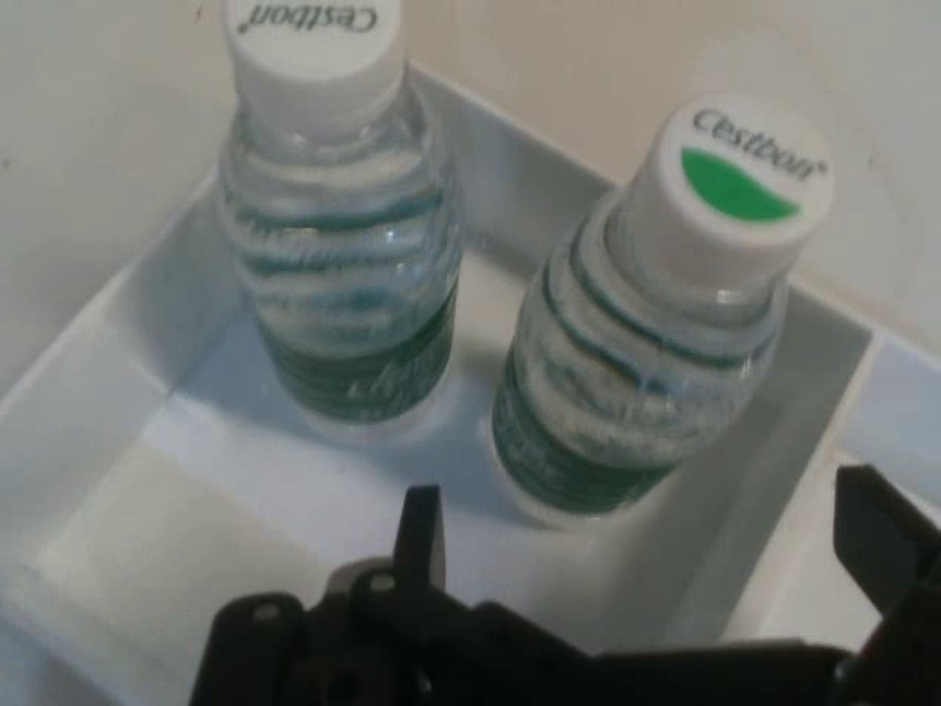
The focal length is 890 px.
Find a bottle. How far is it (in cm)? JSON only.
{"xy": [652, 315], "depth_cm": 18.0}
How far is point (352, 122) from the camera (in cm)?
17.0
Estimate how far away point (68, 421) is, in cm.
27.5
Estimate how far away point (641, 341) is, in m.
0.186
